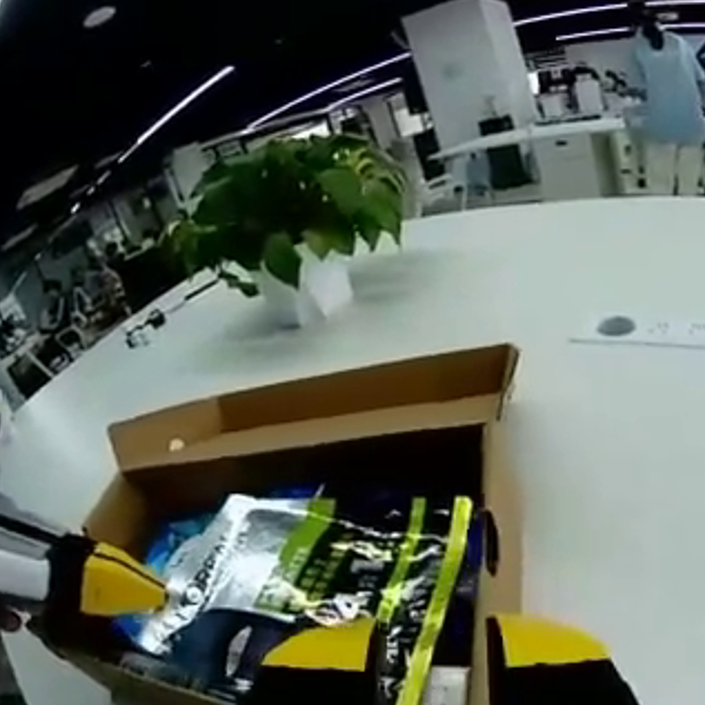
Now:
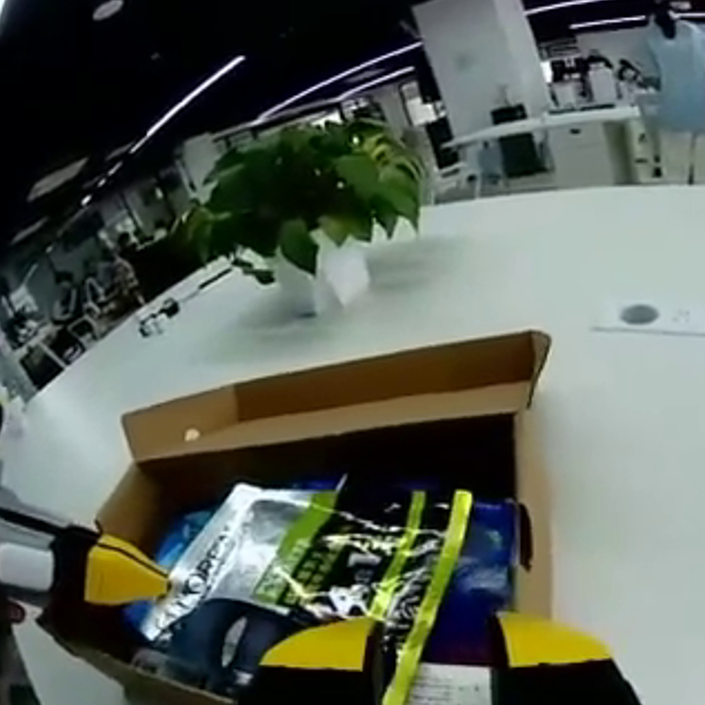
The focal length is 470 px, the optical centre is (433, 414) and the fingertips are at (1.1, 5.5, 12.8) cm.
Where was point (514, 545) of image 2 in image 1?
[482, 551]
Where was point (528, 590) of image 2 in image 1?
[493, 595]
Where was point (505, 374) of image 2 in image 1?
[479, 386]
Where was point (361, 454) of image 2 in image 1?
[339, 464]
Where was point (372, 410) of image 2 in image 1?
[351, 421]
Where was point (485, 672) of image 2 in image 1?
[462, 673]
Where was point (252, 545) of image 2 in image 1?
[250, 555]
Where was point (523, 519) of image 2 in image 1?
[490, 526]
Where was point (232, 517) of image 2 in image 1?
[228, 527]
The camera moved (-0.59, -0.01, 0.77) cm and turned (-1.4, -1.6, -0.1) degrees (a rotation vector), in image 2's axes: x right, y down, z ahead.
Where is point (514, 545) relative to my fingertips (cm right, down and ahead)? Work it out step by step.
Same point in image 1: (482, 551)
Lens distortion: small
Without the rotation = (482, 551) rotated by (1.4, 1.6, 0.1) degrees = (495, 539)
Disparity in x = 495 - 514 = -19 px
Pixels from centre = 495 - 433 = 62 px
Depth = (focal length * move right - pixels from centre * move ahead) / disparity = (470 * (-0.59) - 62 * 0.77) / (-19) = (-277.3 - 47.74) / (-19) = -325.04 / (-19) = 17.1 cm
Right of the camera ~ 3.1 cm
Down from the camera ~ 5.0 cm
Offset = (right, down, depth) - fingertips = (3.1, 5.0, 17.1) - (1.1, 5.5, 12.8) = (2.0, -0.5, 4.3) cm
Between the fingers? no
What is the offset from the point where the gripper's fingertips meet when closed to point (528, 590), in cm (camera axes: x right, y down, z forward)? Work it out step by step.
Same point in image 1: (493, 595)
Lens distortion: too large to triangulate
Estimated depth ~ 16.3 cm
Right of the camera ~ 3.5 cm
Down from the camera ~ 6.5 cm
Offset = (right, down, depth) - fingertips = (3.5, 6.5, 16.3) - (1.1, 5.5, 12.8) = (2.4, 1.0, 3.5) cm
Between the fingers? no
